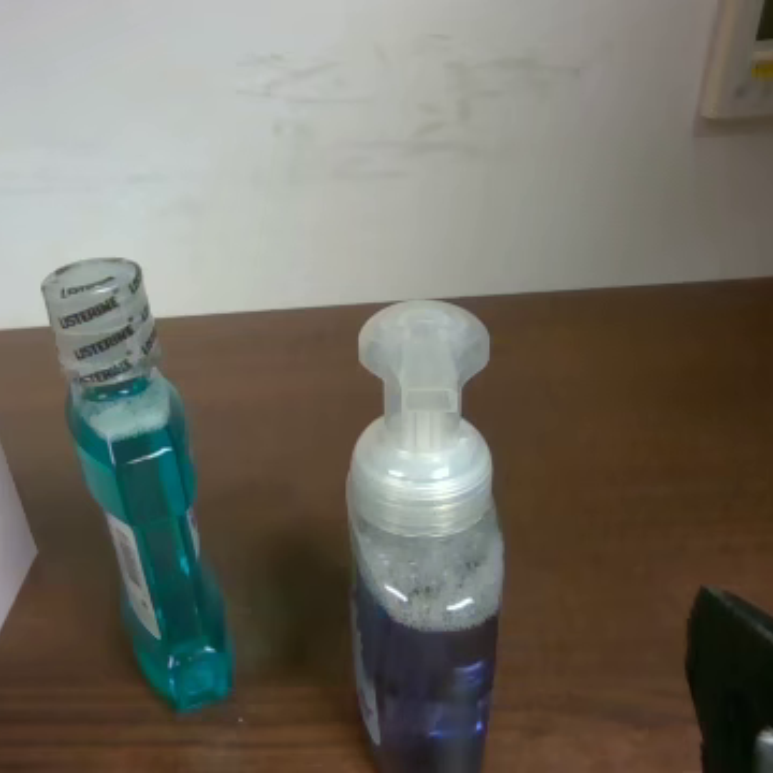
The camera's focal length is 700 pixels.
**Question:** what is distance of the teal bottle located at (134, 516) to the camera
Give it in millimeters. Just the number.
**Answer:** 225

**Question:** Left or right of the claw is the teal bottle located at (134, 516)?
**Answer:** left

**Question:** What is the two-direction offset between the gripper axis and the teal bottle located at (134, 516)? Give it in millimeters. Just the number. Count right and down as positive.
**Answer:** (-54, 61)

